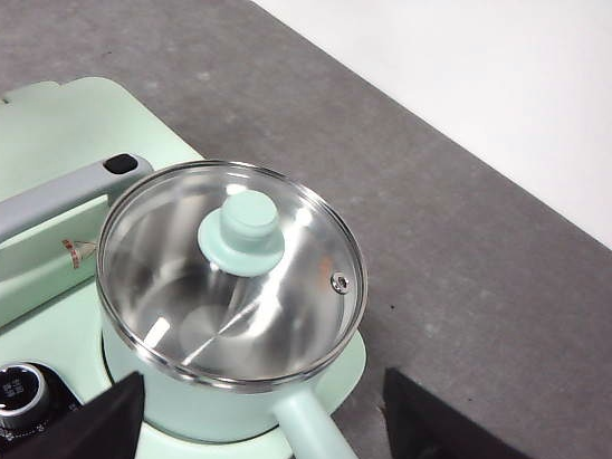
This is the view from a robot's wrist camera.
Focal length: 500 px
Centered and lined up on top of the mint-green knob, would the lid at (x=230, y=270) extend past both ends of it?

Yes.

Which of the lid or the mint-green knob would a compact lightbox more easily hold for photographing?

The mint-green knob.

